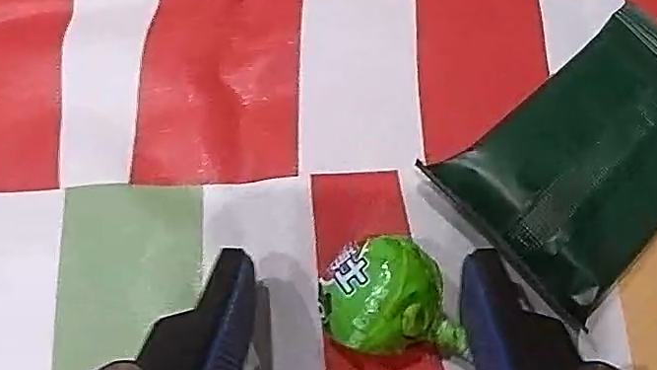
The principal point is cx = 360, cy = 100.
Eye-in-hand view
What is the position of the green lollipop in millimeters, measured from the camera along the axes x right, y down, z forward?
5, 35, 105
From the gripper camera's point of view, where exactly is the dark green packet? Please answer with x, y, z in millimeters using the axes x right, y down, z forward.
55, 14, 134
